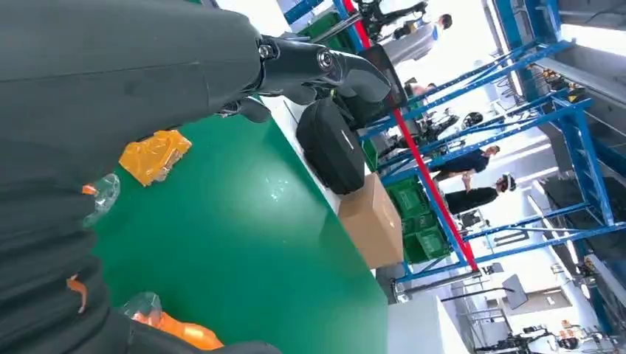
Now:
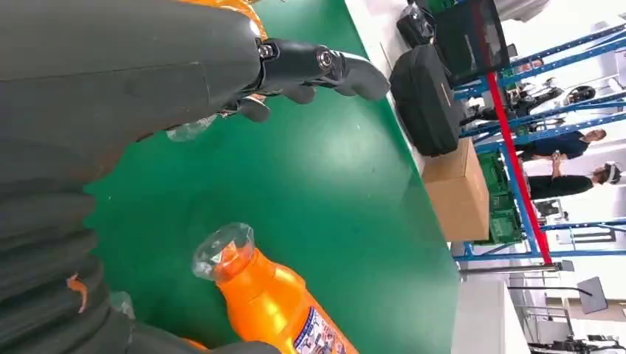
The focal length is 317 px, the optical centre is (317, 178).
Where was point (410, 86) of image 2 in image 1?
[313, 137]
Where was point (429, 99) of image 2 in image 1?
[331, 146]
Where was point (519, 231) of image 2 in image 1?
[446, 244]
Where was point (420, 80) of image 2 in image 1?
[321, 131]
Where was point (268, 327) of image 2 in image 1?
out of view
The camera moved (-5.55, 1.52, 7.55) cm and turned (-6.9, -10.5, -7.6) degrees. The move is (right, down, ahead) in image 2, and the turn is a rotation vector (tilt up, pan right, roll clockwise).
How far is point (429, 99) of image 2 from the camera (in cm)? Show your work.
Match in image 1: (331, 146)
Lens distortion: small
With the camera's turn undone = (331, 146) rotated by (6.9, 10.5, 7.6) degrees = (398, 112)
Parallax in x = 398 - 429 = -31 px
Pixels from centre = 398 - 317 = 81 px
Depth = (focal length × move right - pixels from centre × move ahead) / parallax = (317 × (-5.55) - 81 × 7.55) / (-31) = (-1759.35 - 611.55) / (-31) = -2370.9 / (-31) = 76.5 cm
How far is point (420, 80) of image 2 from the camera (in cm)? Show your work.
Match in image 1: (321, 131)
Lens distortion: small
With the camera's turn undone = (321, 131) rotated by (6.9, 10.5, 7.6) degrees = (390, 95)
Parallax in x = 390 - 420 = -30 px
Pixels from centre = 390 - 317 = 73 px
Depth = (focal length × move right - pixels from centre × move ahead) / parallax = (317 × (-5.55) - 73 × 7.55) / (-30) = (-1759.35 - 551.15) / (-30) = -2310.5 / (-30) = 77.0 cm
